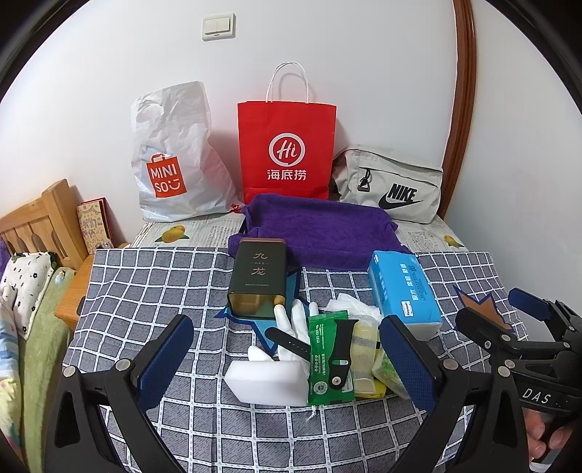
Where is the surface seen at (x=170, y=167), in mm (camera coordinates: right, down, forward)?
(-246, -179, 402)

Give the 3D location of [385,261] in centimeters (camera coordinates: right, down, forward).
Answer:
(16.6, 1.4, 35.2)

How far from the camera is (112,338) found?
10.05 inches

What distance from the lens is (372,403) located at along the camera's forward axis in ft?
0.74

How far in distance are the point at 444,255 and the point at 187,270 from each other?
563 mm

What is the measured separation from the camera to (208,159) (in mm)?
441

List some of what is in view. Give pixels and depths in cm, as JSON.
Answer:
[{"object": "dark tea tin", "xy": [258, 280], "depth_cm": 30.3}, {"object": "grey Nike pouch", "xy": [389, 186], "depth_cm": 52.7}, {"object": "red paper bag", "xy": [285, 153], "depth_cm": 49.7}, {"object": "white sponge block", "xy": [265, 382], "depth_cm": 19.7}, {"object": "checked cloth", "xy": [152, 291], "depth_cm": 34.5}, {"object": "purple towel", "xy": [316, 229], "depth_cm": 50.5}]

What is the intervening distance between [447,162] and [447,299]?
577mm

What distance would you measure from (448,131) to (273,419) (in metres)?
0.95

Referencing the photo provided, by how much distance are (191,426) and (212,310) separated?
183mm

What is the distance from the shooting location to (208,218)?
535 millimetres

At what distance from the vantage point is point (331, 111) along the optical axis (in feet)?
1.43

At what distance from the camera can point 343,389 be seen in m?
0.21

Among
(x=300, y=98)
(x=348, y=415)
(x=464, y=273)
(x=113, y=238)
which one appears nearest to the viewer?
(x=348, y=415)

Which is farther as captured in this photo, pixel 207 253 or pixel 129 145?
pixel 129 145

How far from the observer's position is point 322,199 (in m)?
0.55

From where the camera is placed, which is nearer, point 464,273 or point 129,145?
point 464,273

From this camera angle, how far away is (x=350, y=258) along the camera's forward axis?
393mm
